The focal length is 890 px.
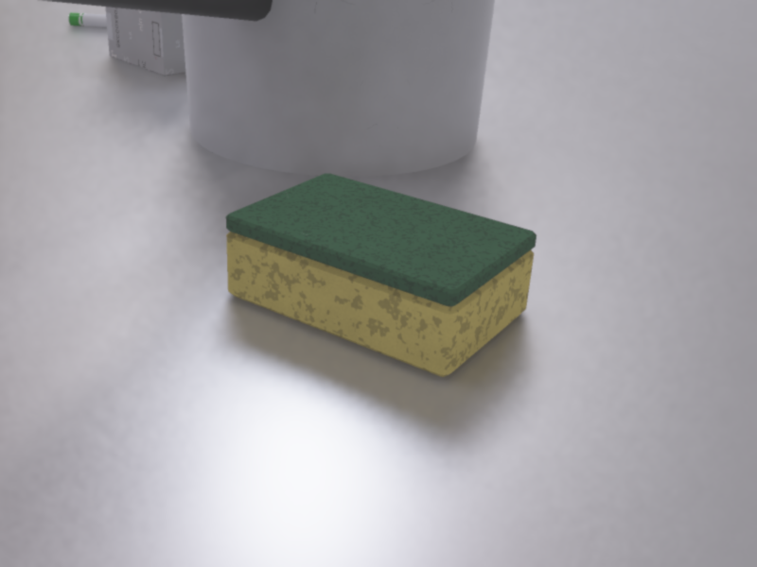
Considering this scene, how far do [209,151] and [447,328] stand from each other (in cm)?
24.0

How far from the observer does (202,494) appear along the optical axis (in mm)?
227

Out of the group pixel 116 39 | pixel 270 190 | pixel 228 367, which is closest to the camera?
pixel 228 367

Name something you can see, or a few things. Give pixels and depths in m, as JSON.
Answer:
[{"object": "sponge", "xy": [381, 268], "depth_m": 0.280}]

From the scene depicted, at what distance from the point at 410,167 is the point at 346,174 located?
0.034 m

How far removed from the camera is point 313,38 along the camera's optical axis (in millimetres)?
413

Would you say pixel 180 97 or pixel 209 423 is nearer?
pixel 209 423

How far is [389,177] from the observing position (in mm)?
449

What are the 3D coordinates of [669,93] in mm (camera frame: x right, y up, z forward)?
(208, 137, 638)

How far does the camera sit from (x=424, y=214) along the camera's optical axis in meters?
0.321

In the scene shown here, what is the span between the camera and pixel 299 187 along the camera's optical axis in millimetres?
339

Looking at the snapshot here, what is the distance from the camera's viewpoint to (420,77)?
43.4cm

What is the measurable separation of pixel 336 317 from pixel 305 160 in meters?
0.163

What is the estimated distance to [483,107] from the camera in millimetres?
578

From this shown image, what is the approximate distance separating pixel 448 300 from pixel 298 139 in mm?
195

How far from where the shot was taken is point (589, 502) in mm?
233

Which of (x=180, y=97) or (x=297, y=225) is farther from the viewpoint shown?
(x=180, y=97)

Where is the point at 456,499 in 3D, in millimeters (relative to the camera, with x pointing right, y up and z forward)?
(20, -56, 231)
